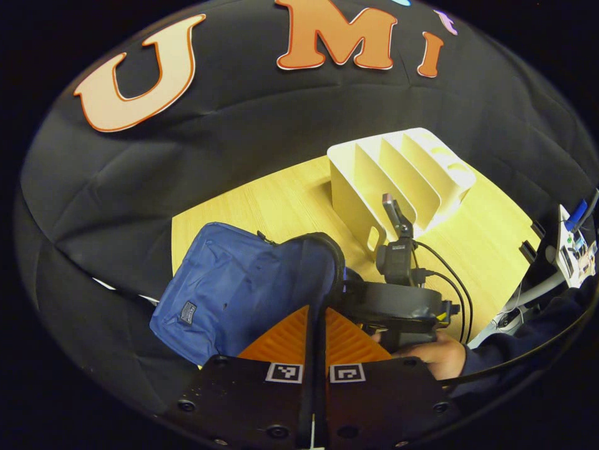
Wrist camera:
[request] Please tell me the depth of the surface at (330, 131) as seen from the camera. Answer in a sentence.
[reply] The surface at (330, 131) appears at a camera distance of 568mm.
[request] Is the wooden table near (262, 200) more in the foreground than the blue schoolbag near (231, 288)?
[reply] Nope.
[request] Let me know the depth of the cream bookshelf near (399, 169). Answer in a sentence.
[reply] In camera coordinates, the cream bookshelf near (399, 169) has a depth of 446mm.
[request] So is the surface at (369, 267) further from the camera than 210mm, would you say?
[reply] Yep.
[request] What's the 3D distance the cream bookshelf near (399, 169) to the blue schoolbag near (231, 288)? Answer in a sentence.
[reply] A straight line from the cream bookshelf near (399, 169) to the blue schoolbag near (231, 288) would be 491mm long.
